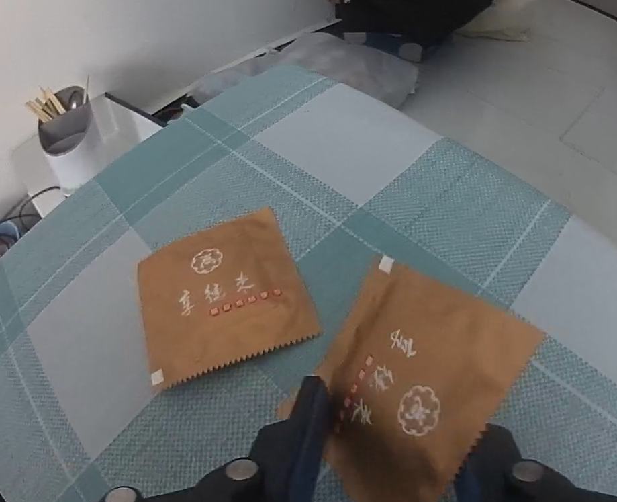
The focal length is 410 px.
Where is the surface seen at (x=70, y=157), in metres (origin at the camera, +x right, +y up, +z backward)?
(-0.416, 0.163, -0.615)

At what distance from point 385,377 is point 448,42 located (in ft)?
4.37

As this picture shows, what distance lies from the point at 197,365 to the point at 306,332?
39 millimetres

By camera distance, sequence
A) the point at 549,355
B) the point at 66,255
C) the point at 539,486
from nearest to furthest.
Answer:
the point at 539,486 → the point at 549,355 → the point at 66,255

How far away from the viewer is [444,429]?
0.08 metres

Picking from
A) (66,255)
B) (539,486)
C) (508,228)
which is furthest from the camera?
(66,255)

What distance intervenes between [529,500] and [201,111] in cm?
23.9

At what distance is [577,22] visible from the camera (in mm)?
1327

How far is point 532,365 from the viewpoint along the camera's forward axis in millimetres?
119

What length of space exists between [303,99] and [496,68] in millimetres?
1071

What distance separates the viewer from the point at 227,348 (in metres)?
0.14

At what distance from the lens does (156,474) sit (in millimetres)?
116

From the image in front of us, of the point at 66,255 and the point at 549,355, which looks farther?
the point at 66,255

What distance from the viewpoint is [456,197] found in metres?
0.17

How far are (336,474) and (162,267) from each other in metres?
0.10

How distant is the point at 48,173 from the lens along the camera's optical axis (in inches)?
29.03

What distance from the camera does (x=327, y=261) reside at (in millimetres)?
155

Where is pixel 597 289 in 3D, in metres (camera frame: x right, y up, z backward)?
(0.110, -0.013, -0.130)

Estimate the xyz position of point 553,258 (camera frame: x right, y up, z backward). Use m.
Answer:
(0.095, -0.002, -0.141)

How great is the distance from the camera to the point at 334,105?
0.21 m

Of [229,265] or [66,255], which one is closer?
[229,265]

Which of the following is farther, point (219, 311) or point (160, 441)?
point (219, 311)

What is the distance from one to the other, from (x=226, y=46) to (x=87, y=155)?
0.48 m
